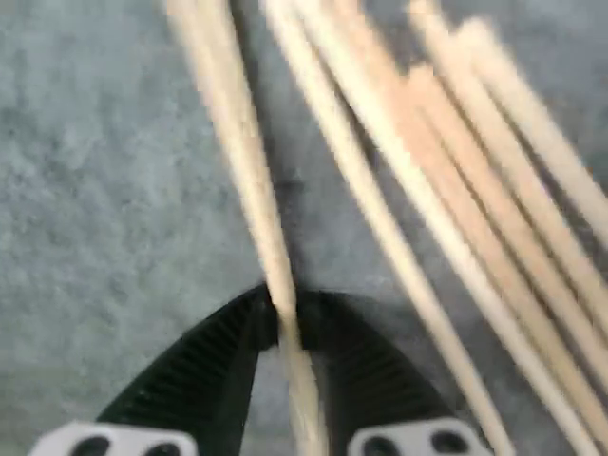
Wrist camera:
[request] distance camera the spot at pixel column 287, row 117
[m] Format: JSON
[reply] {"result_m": 0.107}
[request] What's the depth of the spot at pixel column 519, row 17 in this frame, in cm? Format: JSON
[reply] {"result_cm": 9.0}
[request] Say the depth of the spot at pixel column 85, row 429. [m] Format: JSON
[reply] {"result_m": 0.074}
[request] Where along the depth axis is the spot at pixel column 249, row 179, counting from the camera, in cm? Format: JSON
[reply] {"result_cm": 10.8}
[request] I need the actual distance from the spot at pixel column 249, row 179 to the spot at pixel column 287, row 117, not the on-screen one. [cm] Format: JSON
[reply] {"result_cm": 1.8}
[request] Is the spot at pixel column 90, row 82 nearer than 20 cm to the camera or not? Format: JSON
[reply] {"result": true}
